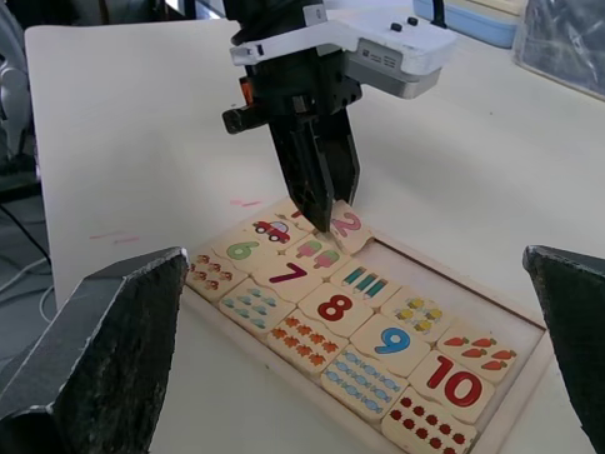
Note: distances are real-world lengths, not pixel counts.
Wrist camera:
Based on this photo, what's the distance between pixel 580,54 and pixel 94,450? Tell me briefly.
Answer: It comes to 64.9 cm.
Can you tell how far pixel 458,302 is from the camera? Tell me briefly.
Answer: About 27.5 cm.
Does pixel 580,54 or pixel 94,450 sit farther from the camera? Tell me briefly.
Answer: The farther one is pixel 580,54.
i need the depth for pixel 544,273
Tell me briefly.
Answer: It's 9.5 cm away.
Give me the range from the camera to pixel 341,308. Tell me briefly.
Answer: It's 26.5 cm away.
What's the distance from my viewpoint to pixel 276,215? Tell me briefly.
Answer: Estimated at 33.4 cm.
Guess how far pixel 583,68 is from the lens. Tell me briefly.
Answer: 55.6 cm from the camera.
